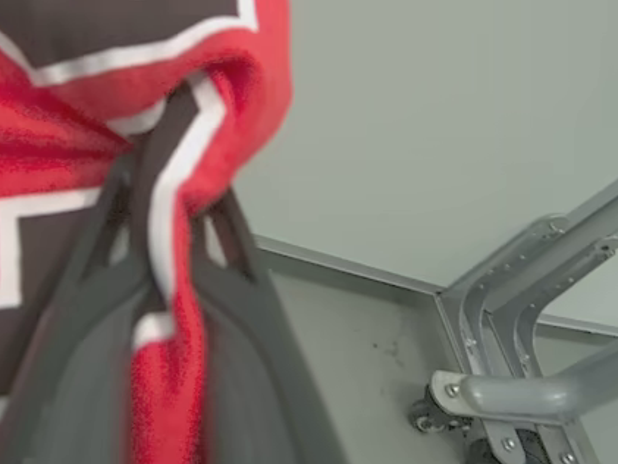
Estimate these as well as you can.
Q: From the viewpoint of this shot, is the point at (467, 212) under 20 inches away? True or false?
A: false
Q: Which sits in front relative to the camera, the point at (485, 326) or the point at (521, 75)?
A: point at (521, 75)
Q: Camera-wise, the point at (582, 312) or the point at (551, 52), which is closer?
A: point at (551, 52)
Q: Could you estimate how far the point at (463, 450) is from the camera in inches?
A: 30.6
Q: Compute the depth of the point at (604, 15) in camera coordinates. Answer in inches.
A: 27.3
